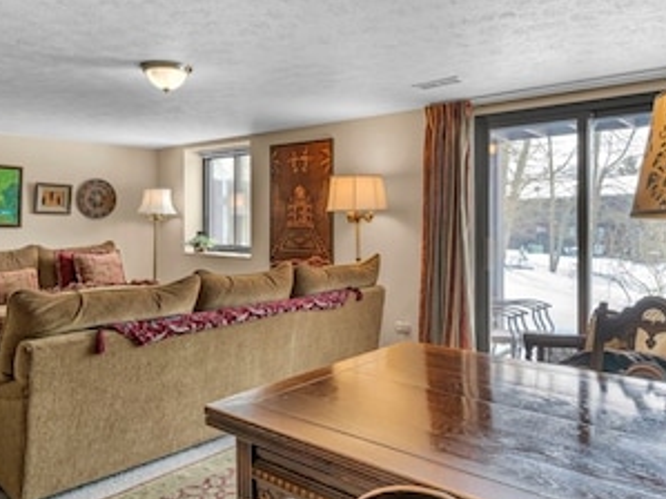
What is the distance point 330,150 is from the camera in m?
5.20

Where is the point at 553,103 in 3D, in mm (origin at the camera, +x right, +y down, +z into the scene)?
(1577, -1051, 3931)

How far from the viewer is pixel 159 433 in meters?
2.91

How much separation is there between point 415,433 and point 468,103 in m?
3.37

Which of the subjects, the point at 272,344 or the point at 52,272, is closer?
the point at 272,344

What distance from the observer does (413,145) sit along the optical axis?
15.2 feet

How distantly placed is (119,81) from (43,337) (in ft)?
6.23

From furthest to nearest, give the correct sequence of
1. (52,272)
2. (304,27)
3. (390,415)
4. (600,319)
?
(52,272) → (304,27) → (600,319) → (390,415)

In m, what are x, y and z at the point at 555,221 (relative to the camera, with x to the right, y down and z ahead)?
(1.62, -0.21, 4.04)

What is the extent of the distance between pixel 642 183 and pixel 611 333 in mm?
1128

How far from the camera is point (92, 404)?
260 cm

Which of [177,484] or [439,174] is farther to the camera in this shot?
[439,174]

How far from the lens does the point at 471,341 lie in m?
4.29

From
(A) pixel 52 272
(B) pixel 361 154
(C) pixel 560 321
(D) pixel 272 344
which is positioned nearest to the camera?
(D) pixel 272 344

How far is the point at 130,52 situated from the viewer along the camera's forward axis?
299 centimetres

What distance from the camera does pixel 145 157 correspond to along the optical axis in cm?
698

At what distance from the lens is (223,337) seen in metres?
3.05

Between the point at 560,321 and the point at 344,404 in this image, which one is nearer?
the point at 344,404

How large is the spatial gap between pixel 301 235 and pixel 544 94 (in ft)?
8.41

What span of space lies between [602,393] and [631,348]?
61cm

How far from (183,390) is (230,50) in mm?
1809

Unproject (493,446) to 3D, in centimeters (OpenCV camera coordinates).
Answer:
(34, 42, 123)

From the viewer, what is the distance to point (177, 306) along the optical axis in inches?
112
